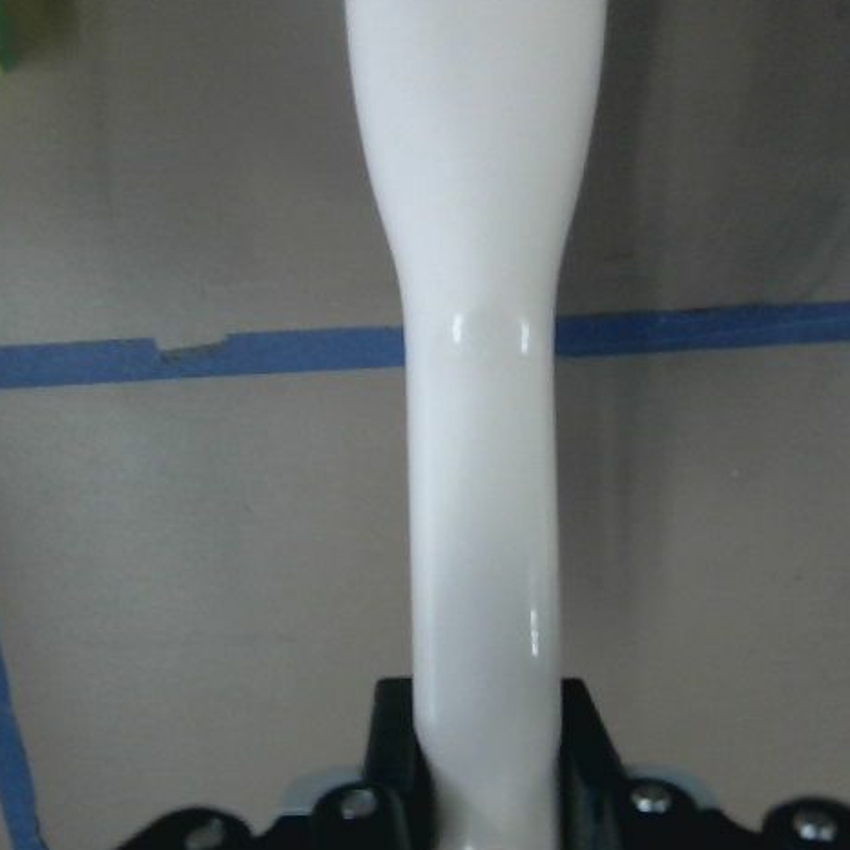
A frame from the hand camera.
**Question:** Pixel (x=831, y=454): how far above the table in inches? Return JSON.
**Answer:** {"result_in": 0.0}

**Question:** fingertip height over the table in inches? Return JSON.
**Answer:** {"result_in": 2.4}

